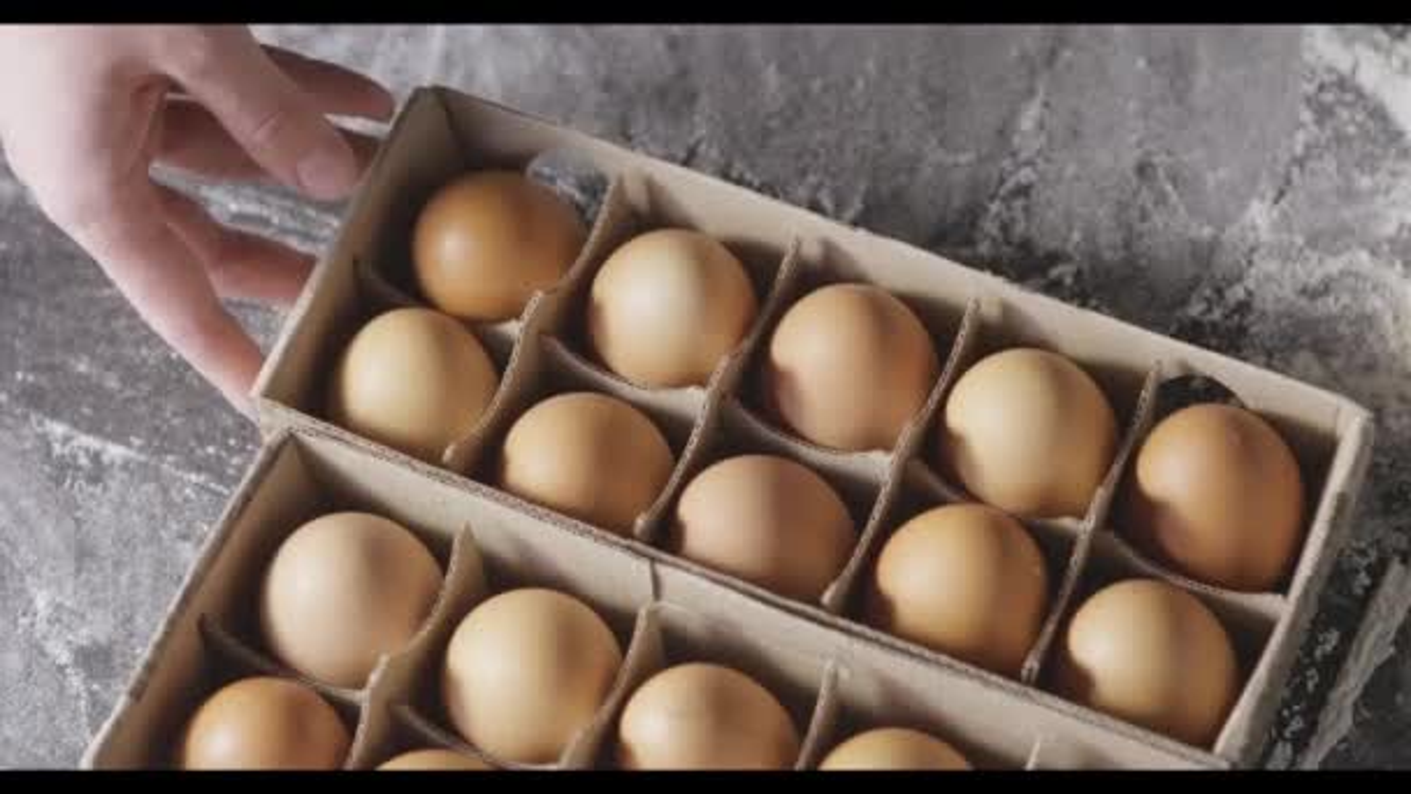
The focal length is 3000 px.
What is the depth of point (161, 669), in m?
0.721
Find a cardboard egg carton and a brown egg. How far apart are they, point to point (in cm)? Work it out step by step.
Cardboard egg carton: at (729, 432), depth ~ 77.1 cm
Brown egg: at (1217, 497), depth ~ 73.7 cm
Gap in the image plane ~ 12.1 cm
Depth gap = 77.1 - 73.7 = 3.4 cm
Distance = sqrt(gap in the image plane**2 + depth gap**2) = sqrt(12.1**2 + 3.4**2) = 12.6 cm
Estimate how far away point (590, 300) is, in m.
0.792
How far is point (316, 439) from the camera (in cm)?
74.9
